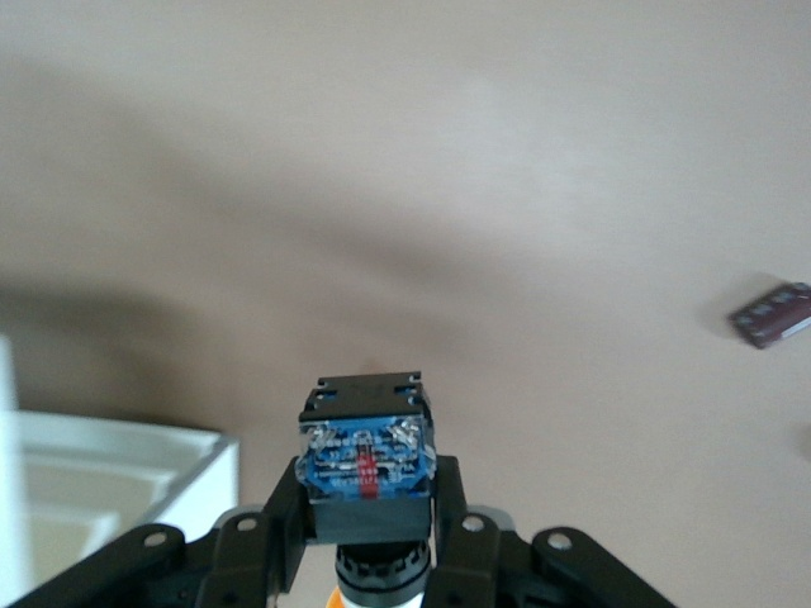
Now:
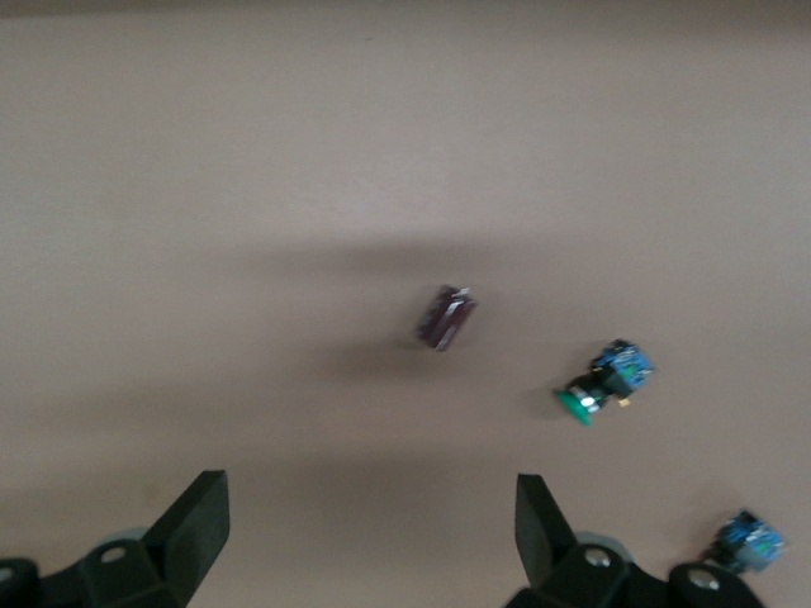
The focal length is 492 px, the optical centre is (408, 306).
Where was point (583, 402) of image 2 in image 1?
out of view
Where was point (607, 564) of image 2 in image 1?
on the gripper
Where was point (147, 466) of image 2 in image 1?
[383, 339]
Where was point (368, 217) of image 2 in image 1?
[750, 173]
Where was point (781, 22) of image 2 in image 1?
out of view
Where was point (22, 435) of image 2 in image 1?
[275, 255]
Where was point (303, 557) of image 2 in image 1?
[491, 491]
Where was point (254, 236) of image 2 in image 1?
[618, 144]
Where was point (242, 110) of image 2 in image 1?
[679, 0]
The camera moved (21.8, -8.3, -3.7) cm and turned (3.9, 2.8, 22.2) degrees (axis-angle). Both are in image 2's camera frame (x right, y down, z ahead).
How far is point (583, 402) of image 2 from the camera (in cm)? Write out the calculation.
Same point in image 1: out of view, so can't triangulate
Depth by eye ≈ 42.4 cm
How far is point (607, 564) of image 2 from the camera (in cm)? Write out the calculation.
Same point in image 1: it moves with the camera, so can't triangulate
Depth by eye ≈ 10.1 cm
